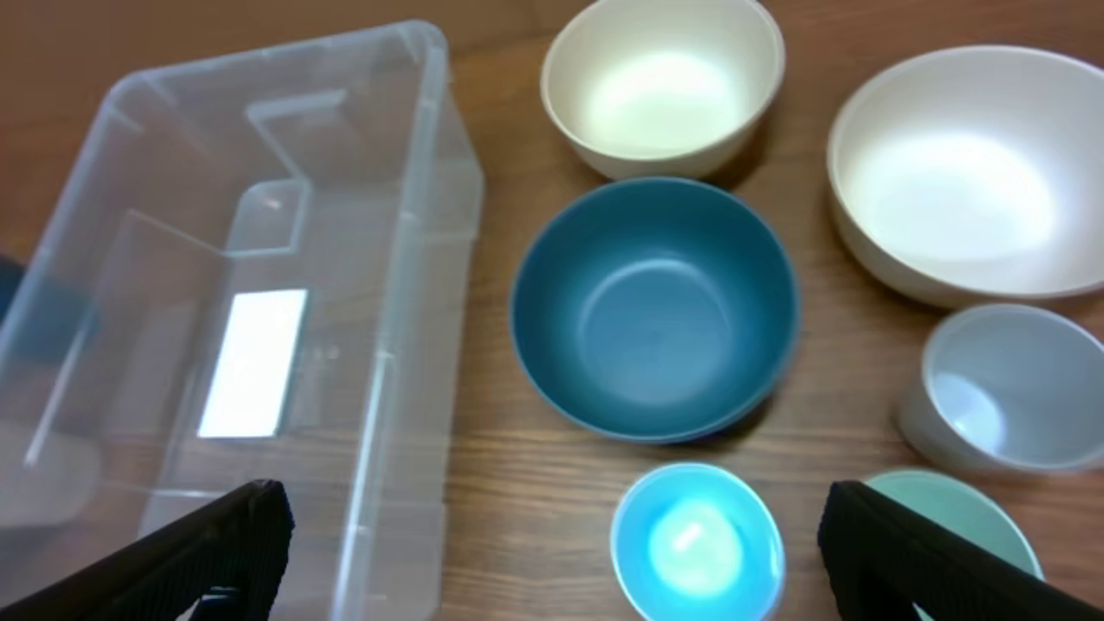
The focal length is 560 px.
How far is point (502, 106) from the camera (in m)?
0.502
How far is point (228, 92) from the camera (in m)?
0.418
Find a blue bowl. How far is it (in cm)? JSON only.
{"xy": [656, 311], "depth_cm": 39.1}
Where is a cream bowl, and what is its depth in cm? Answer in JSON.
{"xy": [661, 85], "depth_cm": 46.6}
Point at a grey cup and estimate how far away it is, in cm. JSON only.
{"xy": [1011, 388], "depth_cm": 30.1}
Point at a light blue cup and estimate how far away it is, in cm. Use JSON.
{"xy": [694, 539], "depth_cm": 31.8}
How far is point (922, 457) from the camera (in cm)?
31.8
